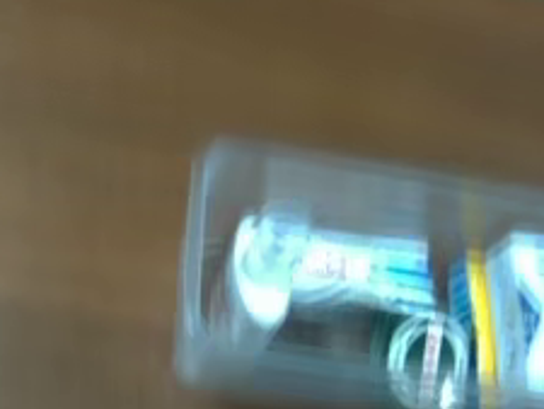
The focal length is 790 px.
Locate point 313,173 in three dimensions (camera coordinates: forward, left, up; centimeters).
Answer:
(56.2, -2.7, 2.1)

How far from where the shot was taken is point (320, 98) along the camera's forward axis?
0.646 meters

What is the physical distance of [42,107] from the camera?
0.566 m

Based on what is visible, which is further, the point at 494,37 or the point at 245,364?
the point at 494,37

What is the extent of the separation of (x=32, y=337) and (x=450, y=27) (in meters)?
0.462

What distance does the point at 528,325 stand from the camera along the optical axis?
0.504 meters

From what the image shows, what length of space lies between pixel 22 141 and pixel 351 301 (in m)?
0.254

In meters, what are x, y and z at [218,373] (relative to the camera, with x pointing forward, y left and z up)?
(0.501, 0.035, -0.110)

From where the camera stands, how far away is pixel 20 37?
592 mm

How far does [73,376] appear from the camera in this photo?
472mm

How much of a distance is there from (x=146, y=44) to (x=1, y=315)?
25.2 cm

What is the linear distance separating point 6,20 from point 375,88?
299mm

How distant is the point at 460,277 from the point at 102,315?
250 millimetres

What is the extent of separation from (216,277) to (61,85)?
0.187 metres

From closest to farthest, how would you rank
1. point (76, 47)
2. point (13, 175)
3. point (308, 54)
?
point (13, 175), point (76, 47), point (308, 54)

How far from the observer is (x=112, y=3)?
0.634m

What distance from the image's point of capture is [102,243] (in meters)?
0.525

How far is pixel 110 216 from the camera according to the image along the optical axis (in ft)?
1.762

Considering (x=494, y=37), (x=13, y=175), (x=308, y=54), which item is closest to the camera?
(x=13, y=175)

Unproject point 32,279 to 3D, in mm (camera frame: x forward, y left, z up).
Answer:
(497, 156, -48)

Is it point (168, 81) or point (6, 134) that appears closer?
point (6, 134)

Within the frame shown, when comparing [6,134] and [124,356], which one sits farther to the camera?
[6,134]

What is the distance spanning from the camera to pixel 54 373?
1.540 feet
